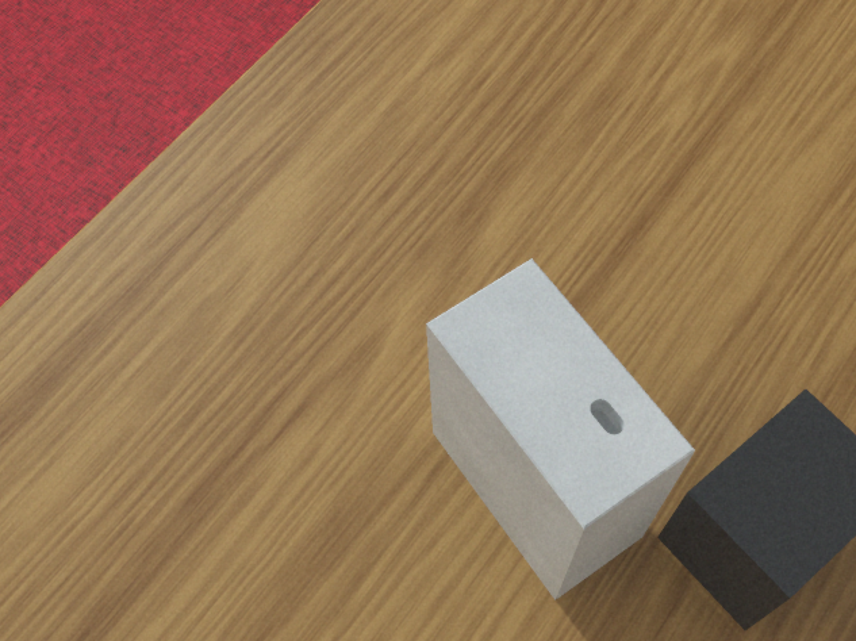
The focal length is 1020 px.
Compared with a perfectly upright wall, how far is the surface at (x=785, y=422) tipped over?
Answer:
90°
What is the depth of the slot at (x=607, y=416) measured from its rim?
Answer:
0.7 cm
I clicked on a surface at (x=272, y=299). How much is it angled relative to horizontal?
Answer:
0°
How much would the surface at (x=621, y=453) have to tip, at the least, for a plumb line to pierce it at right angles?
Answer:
0°
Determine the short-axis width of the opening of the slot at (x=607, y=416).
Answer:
0.5 cm
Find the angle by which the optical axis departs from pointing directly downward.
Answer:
27°
